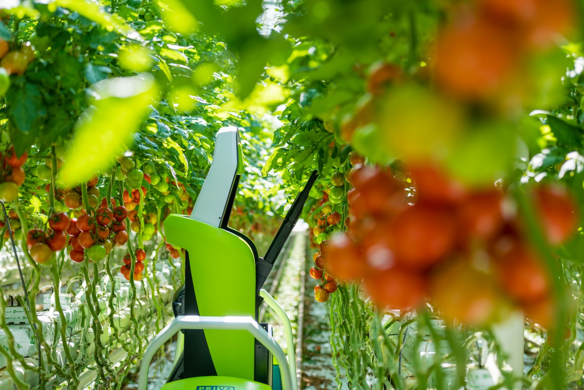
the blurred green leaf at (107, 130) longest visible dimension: 9.8 cm.
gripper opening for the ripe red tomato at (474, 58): 5.5 cm.
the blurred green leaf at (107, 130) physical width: 3.9 cm.
